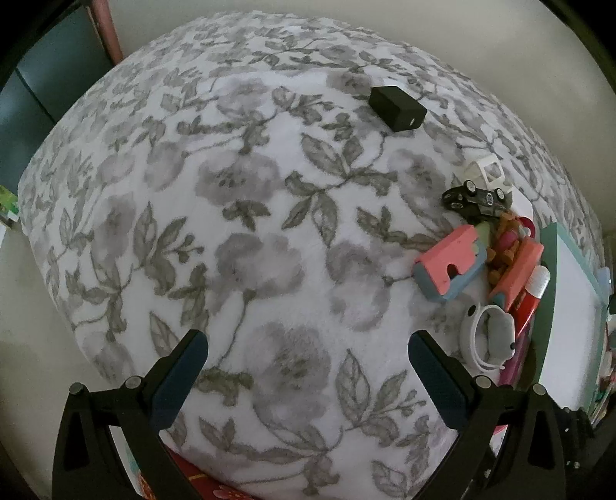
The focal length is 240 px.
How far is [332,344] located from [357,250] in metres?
0.069

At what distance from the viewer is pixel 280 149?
0.188 meters

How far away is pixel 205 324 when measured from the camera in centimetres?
15.0

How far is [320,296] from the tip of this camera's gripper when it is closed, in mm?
33

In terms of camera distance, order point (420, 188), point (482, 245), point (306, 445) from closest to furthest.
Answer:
point (306, 445)
point (482, 245)
point (420, 188)

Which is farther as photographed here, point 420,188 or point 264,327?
point 420,188

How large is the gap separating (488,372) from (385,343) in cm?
11.1

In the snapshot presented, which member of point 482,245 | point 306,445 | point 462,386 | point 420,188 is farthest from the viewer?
point 420,188

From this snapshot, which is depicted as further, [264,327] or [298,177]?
[298,177]

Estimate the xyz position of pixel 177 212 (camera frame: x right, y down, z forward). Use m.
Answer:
(-0.106, -0.042, 0.169)

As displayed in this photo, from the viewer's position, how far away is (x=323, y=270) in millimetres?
164

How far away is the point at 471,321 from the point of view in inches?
5.74

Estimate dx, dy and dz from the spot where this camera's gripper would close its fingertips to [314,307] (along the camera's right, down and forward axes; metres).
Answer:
(0.005, -0.006, 0.027)

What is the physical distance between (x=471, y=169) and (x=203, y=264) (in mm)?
257

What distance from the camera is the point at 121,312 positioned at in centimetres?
14.6

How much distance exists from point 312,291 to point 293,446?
115 mm

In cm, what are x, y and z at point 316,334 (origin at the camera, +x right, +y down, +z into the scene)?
(0.6, 4.6, 15.3)

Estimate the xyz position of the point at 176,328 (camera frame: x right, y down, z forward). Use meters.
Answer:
(-0.093, 0.046, 0.147)

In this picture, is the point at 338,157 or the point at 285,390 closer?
the point at 285,390

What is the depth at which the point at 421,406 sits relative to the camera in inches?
5.58

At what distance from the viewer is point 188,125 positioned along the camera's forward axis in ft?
0.637

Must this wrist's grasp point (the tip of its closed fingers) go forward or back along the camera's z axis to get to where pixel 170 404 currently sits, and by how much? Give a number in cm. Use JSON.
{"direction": "back", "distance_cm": 6.6}

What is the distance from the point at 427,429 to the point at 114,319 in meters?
0.269

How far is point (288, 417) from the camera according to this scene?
0.137m

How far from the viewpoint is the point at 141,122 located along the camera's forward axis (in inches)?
7.77

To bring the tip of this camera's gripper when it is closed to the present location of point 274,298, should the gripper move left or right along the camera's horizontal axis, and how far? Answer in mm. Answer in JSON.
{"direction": "left", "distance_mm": 22}

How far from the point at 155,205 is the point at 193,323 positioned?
0.354 ft
